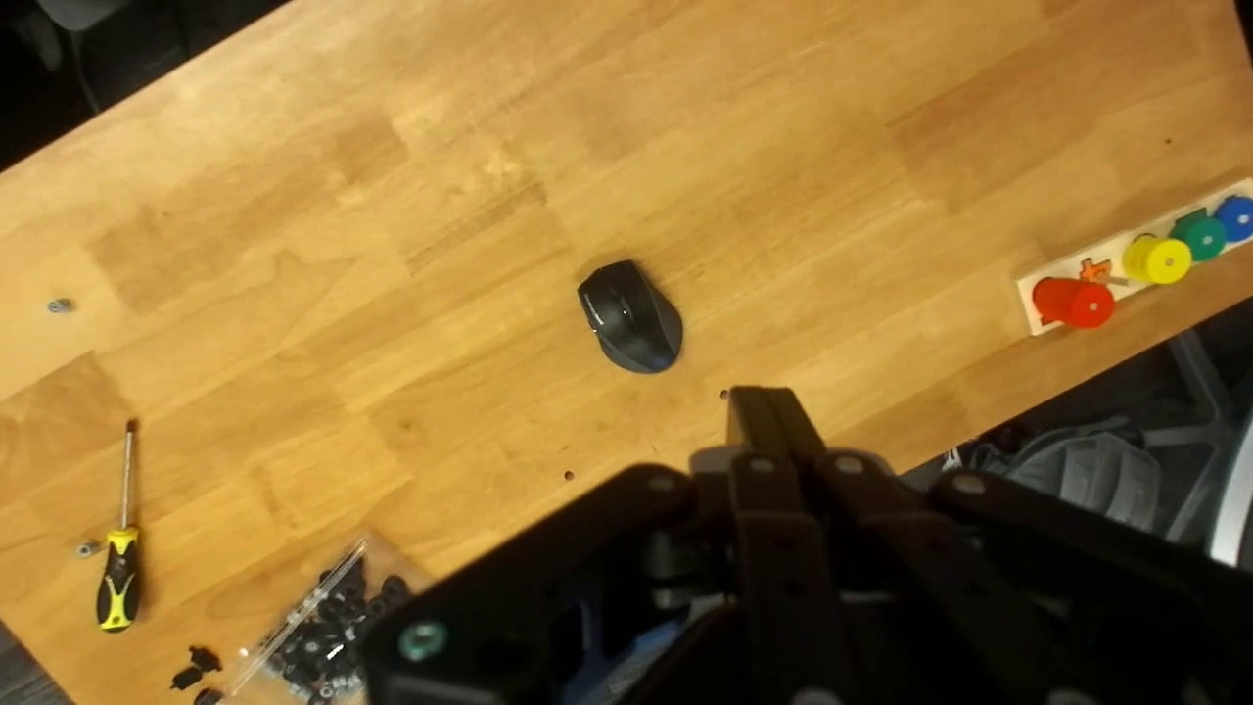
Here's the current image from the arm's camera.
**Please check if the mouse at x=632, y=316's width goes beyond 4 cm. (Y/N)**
Y.

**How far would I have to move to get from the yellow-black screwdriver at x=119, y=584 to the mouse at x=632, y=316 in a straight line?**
50.6 cm.

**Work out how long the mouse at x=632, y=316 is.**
10.3 cm.

